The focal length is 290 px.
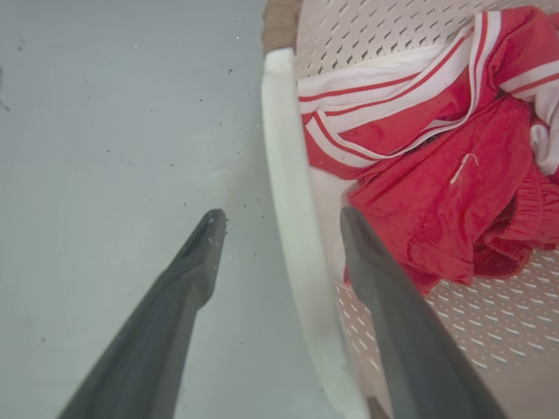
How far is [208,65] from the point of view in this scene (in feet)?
0.778

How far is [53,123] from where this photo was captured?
236 mm

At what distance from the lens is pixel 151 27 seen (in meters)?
0.232

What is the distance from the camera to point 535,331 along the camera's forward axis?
183 mm

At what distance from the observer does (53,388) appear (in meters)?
0.246

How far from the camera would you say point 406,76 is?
22.3 centimetres

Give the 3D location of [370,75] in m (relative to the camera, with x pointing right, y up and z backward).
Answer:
(0.069, 0.101, -0.213)

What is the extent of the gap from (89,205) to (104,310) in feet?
0.284

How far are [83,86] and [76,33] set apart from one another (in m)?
0.044

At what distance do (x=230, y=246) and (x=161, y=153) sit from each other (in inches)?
3.78

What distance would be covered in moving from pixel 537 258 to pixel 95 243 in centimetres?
37.6

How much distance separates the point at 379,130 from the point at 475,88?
0.083 meters

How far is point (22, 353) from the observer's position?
244 millimetres

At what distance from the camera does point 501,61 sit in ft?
0.691

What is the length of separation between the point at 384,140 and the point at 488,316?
5.96 inches

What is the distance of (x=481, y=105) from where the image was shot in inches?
8.81

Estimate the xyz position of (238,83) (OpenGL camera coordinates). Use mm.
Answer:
(-34, 105, -240)

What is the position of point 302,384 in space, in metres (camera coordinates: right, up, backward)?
(0.022, -0.162, -0.272)
